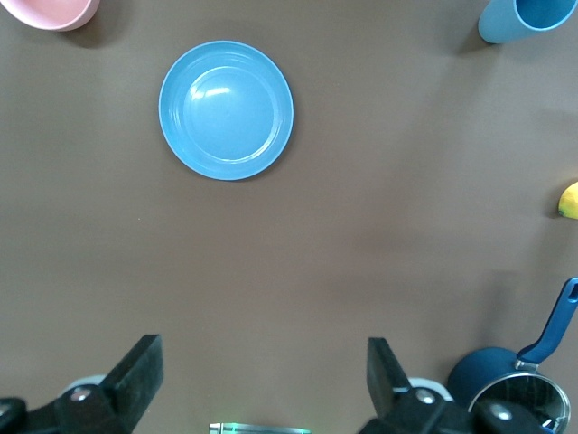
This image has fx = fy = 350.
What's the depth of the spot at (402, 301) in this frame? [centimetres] Looks like 60.8 cm.
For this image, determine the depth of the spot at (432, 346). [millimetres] It's about 628 mm away.
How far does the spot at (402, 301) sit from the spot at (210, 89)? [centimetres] The distance is about 47.0 cm.
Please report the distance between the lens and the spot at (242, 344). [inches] The depth is 24.5 in.
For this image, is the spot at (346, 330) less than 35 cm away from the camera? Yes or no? No.
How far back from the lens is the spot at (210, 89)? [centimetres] Depth: 52.6 cm.
